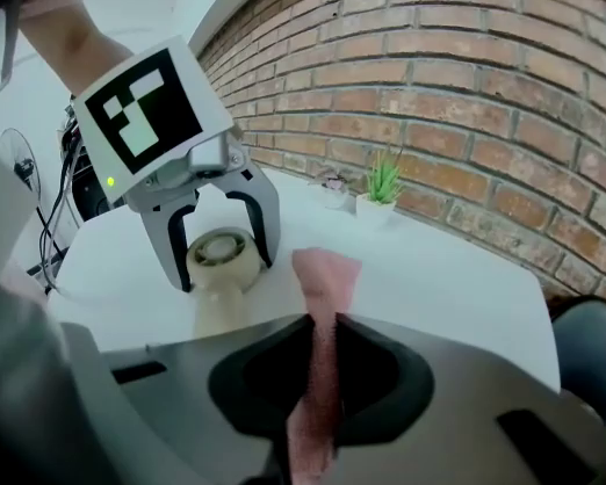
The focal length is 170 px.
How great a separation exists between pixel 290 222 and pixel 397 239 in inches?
6.95

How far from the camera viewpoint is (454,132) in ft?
0.61

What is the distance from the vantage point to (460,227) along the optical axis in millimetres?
242

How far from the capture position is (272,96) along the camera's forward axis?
0.45 metres

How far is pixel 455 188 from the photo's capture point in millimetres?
223

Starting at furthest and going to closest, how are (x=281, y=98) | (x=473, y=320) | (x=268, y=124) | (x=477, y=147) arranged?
1. (x=268, y=124)
2. (x=281, y=98)
3. (x=477, y=147)
4. (x=473, y=320)

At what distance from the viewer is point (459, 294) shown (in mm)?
156

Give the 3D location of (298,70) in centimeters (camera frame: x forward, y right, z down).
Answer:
(33.9, -2.6, -45.2)

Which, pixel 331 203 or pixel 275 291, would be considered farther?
pixel 331 203

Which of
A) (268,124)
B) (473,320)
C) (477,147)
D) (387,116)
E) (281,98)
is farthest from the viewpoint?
(268,124)

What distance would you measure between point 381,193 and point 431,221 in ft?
0.45

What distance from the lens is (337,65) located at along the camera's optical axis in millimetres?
268

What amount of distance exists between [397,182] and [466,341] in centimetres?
28.9

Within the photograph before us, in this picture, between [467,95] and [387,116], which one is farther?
[387,116]

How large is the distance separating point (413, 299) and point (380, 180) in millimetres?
174

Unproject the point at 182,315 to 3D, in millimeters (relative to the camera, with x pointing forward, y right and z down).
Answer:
(151, -117, 71)

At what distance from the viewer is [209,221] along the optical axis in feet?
0.96

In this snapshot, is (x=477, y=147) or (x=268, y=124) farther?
(x=268, y=124)

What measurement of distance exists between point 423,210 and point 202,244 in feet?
1.17

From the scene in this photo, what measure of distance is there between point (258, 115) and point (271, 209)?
1.890 feet

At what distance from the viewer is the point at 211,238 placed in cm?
18.0

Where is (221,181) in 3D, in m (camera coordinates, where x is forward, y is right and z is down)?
(0.135, -0.068, -0.049)

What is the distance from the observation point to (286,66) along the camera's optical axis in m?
0.36
